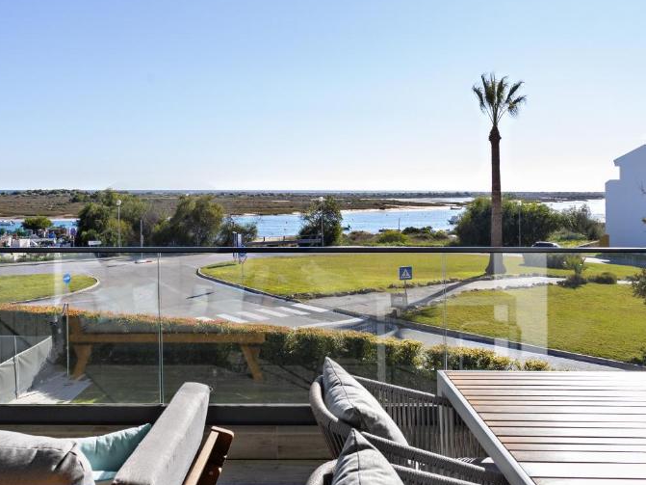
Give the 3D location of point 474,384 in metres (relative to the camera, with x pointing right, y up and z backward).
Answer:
(0.62, -0.57, -2.42)

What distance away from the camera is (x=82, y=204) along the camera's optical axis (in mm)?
50516

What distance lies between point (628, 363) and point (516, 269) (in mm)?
879

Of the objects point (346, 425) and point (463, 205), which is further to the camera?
point (463, 205)

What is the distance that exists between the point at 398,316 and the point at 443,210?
113 ft

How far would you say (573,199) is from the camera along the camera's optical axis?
3652 cm

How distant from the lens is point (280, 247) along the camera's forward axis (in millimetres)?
3914

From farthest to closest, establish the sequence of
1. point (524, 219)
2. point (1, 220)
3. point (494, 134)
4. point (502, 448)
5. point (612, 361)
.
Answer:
point (1, 220) → point (524, 219) → point (494, 134) → point (612, 361) → point (502, 448)

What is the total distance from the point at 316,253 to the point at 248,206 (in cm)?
4349

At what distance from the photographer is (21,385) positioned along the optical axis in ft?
12.6

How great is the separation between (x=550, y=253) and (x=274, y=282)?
1.81 meters

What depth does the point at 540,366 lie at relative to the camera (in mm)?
3742

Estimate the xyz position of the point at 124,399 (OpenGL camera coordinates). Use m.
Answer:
(-1.22, -0.97, -3.82)

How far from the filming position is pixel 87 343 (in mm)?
3829

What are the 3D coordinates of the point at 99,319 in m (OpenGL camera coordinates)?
(-1.39, -0.48, -3.84)

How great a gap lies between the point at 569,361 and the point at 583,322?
0.92ft

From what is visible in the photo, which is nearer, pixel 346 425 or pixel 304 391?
pixel 346 425

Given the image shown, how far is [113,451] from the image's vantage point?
170 centimetres

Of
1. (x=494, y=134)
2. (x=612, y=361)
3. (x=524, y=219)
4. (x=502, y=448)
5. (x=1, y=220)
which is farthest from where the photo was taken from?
(x=1, y=220)

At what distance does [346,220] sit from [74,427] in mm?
38429

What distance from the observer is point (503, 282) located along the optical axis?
3.93m

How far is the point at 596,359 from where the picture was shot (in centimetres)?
369

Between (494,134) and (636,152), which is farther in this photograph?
(636,152)
